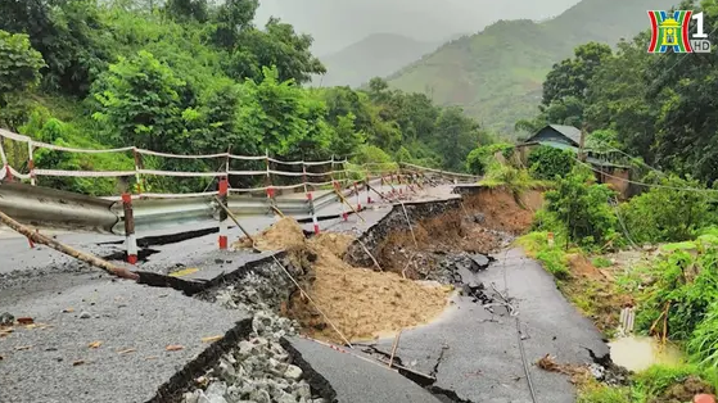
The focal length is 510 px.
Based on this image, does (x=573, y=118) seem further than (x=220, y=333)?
Yes

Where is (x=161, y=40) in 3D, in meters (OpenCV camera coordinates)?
(-9.99, -8.14, 25.61)

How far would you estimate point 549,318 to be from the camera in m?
8.40

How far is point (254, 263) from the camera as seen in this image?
6.30m

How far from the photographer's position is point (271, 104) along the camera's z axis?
18451mm

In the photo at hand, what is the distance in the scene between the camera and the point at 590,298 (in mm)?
9890

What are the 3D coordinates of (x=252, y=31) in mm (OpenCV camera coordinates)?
(-6096, -9741, 28954)

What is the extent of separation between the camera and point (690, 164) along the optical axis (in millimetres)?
21861

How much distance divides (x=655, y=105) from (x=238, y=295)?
2997cm

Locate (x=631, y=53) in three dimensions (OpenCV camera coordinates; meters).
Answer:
(21.54, -11.73, 39.66)

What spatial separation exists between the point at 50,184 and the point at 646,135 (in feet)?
104

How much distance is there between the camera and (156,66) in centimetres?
1392

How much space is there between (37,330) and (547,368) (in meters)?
5.30

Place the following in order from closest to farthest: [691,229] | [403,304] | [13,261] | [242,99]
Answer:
[13,261] < [403,304] < [691,229] < [242,99]

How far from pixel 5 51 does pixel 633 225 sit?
59.2 feet

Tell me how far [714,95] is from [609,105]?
14.2 m

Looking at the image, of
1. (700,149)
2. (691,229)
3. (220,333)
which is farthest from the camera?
(700,149)

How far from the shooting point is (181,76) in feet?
57.6

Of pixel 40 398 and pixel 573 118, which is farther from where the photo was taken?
pixel 573 118

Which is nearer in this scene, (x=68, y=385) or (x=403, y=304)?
(x=68, y=385)

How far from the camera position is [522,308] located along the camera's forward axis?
9096 millimetres

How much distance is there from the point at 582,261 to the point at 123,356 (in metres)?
11.4

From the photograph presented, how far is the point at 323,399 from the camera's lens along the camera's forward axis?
380 cm
